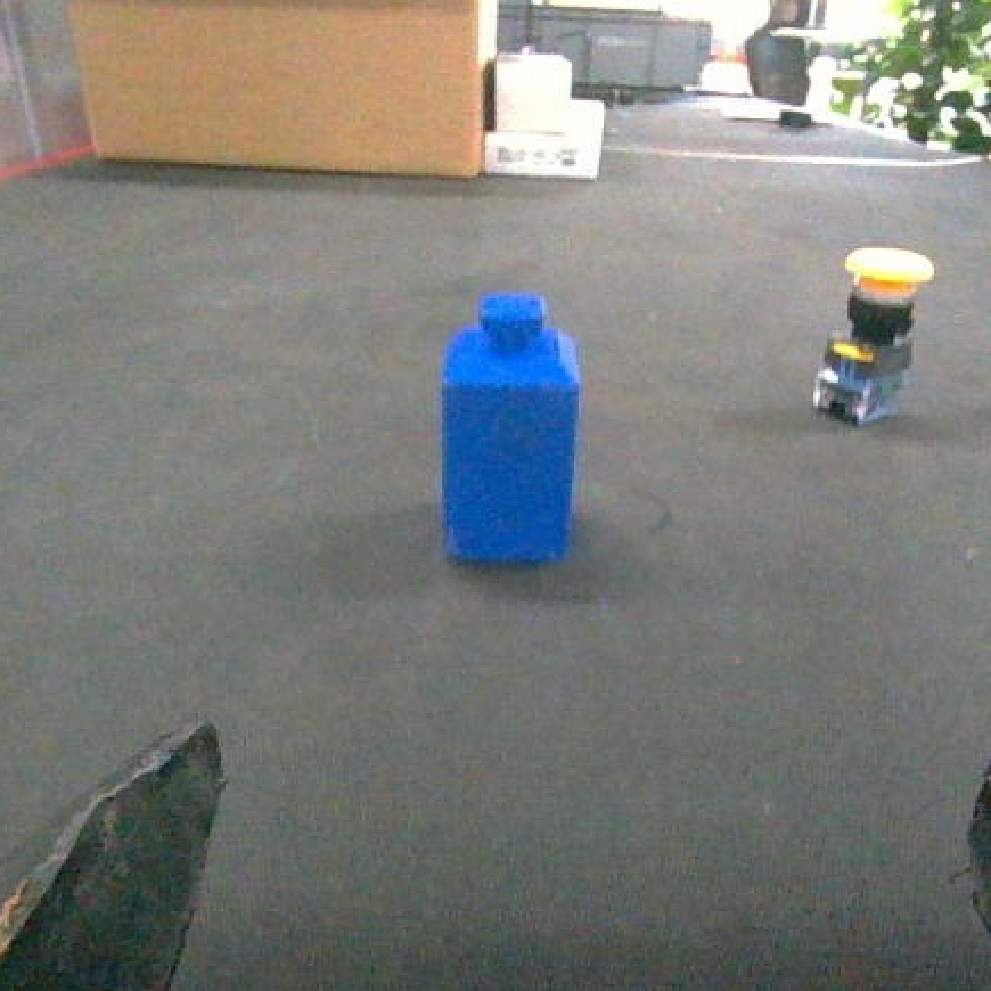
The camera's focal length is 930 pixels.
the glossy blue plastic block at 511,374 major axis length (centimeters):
9.5
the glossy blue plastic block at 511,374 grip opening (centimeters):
4.6
